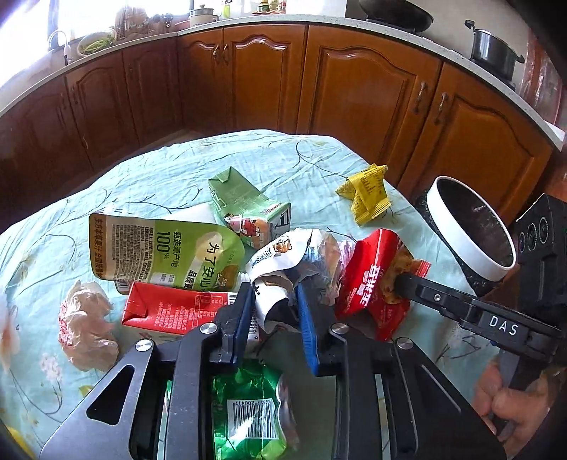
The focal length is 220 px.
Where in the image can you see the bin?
(471, 230)

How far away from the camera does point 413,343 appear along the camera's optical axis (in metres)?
0.063

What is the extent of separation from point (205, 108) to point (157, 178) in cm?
106.5

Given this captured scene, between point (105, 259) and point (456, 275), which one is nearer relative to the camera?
point (105, 259)

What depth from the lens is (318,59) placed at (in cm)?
56.5

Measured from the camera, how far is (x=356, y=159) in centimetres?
31.9

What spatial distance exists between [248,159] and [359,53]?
56.7cm

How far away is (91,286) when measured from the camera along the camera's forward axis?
0.404 ft

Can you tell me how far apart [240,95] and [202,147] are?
0.649 m

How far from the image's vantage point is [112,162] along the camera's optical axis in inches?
40.76

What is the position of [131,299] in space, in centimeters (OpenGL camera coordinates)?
(-9.1, -4.3, -11.4)

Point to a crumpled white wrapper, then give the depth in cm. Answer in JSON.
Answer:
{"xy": [280, 258], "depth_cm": 12.5}

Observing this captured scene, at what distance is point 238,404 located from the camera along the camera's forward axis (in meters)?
0.100

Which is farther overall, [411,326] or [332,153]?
[332,153]

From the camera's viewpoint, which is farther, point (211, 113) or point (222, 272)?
point (211, 113)

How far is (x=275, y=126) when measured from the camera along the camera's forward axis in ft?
2.901

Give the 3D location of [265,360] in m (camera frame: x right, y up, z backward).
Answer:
(-0.005, -0.094, -0.141)

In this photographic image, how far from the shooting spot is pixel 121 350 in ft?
0.419

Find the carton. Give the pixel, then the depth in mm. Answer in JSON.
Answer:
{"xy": [170, 311], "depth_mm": 117}

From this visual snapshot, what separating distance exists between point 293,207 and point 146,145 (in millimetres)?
1376

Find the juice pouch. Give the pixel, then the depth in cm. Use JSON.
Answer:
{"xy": [160, 251], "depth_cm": 14.3}
